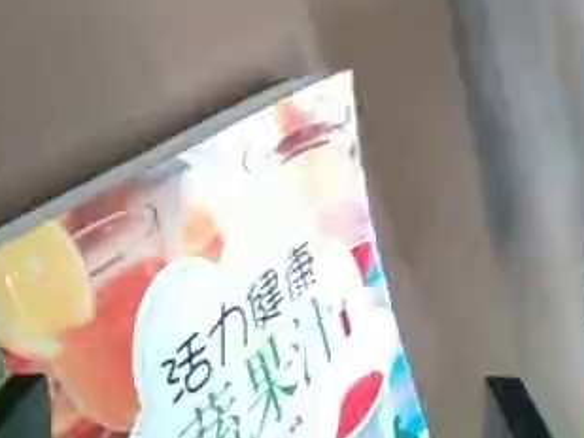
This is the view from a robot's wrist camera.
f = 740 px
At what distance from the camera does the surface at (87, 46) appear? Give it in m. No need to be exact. 0.22 meters.
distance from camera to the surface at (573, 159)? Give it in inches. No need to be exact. 27 inches.
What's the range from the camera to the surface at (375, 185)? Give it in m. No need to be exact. 0.37 meters.
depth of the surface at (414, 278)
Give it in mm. 397 millimeters.
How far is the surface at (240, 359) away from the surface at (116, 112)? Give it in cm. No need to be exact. 9 centimeters.
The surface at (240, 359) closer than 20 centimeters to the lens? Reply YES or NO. NO.
